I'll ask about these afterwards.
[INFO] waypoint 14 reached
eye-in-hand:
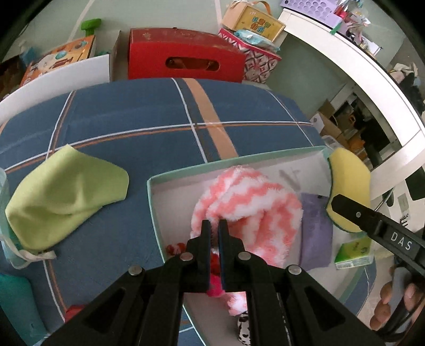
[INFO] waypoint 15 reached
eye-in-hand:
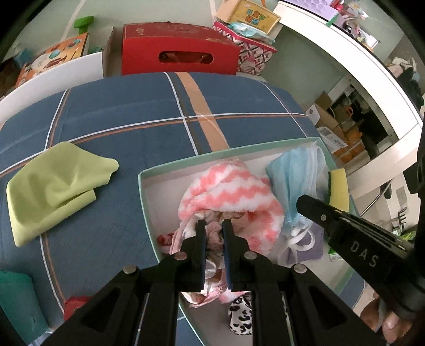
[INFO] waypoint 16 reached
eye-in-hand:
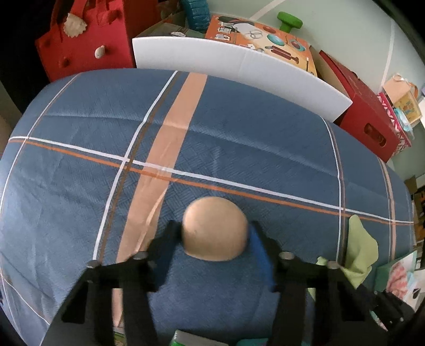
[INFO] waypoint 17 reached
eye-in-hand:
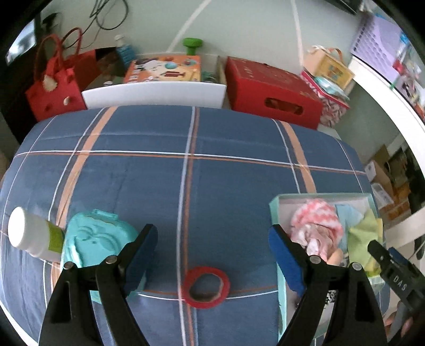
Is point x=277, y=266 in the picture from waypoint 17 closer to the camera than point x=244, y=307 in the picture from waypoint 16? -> No
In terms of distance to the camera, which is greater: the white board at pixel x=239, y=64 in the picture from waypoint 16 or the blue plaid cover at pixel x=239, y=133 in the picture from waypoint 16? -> The white board
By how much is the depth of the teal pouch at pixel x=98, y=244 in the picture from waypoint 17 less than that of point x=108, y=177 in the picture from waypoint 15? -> 1.2 in
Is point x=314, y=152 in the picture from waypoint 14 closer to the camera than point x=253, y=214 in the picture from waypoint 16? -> No
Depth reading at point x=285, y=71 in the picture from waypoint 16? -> 7.5 in
